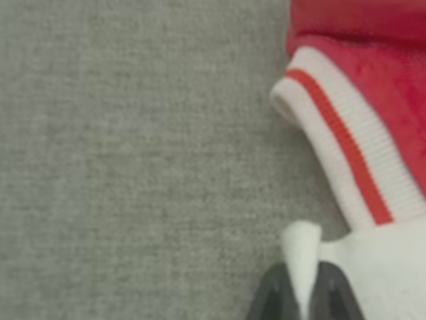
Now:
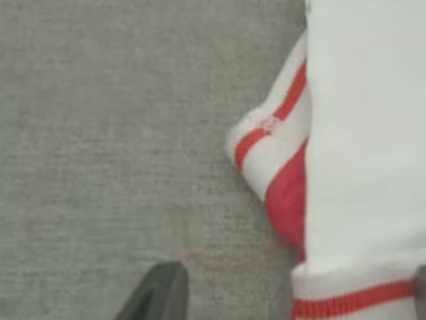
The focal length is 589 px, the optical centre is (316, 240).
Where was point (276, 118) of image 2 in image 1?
moved
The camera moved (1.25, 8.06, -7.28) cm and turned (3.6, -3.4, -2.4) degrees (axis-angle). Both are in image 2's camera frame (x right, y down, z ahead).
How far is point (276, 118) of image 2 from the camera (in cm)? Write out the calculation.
Same point in image 1: it moved, so can't triangulate
Estimated depth ≈ 13.7 cm
